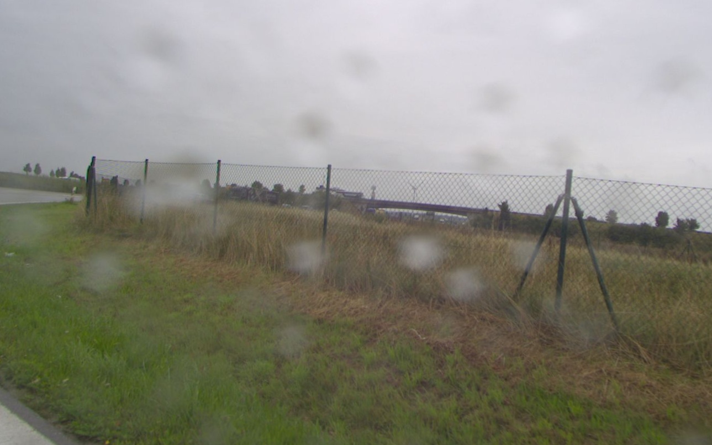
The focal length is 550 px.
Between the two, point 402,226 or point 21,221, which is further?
point 402,226

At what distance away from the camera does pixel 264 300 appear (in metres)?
7.45

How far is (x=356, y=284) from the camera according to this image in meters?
7.56

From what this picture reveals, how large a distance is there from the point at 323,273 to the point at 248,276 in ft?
4.25

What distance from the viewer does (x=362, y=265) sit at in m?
7.54

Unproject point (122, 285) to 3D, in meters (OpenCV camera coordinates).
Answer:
(-3.51, 0.92, 8.56)

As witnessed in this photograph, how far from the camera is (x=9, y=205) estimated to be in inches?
918

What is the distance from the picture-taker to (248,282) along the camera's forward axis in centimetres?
820

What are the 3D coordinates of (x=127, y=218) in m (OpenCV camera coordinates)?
(-5.09, -0.09, 12.70)

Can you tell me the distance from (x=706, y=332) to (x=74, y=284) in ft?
28.2

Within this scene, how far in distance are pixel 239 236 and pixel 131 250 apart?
8.45 feet

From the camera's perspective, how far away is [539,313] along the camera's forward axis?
5643mm

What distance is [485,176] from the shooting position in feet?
20.4

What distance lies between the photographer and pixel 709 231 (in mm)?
4869

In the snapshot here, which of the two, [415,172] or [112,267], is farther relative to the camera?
[112,267]

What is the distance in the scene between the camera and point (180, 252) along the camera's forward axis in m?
10.5

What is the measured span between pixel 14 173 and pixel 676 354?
199ft

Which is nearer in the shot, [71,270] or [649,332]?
[649,332]

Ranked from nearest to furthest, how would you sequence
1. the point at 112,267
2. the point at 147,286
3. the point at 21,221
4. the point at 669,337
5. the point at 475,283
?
the point at 669,337
the point at 475,283
the point at 147,286
the point at 112,267
the point at 21,221

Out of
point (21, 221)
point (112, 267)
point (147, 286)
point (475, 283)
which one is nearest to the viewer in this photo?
point (475, 283)

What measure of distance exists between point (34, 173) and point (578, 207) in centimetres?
6033

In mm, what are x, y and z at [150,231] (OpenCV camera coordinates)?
(-4239, 184, 11724)

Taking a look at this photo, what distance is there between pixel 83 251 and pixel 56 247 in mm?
709
